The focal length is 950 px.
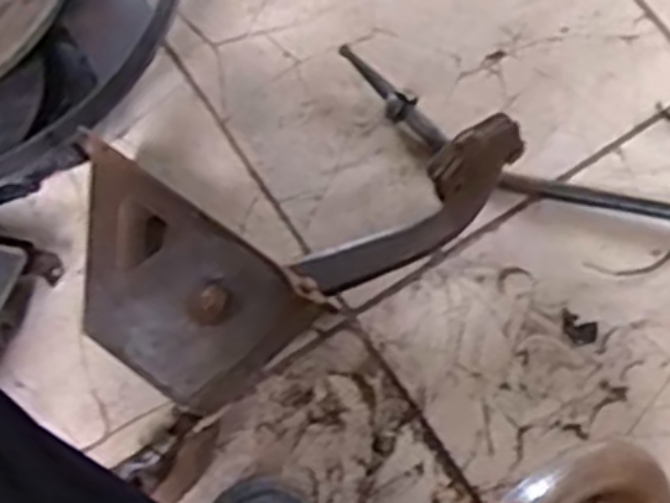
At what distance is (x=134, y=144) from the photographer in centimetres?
87.4

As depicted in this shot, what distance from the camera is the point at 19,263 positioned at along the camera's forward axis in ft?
2.607

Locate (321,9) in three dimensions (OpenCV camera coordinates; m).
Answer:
(-0.008, -0.227, 0.901)

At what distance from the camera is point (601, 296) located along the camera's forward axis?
784 mm

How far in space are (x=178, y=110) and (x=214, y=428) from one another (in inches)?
11.34

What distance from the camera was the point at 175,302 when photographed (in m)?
0.760

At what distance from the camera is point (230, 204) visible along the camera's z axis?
0.852 metres

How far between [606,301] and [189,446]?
0.361 m

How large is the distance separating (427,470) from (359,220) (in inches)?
8.74

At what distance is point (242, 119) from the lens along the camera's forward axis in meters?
0.874

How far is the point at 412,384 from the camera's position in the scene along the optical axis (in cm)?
77.8

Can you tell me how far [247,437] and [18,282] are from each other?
22.1 centimetres

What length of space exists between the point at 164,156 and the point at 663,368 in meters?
0.470

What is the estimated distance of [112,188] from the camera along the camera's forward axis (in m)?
0.797

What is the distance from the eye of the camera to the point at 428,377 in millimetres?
779

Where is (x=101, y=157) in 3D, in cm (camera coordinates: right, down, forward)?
(-17.9, -7.4, 78.7)

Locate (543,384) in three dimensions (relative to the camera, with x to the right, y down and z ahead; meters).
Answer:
(0.175, 0.111, 0.769)
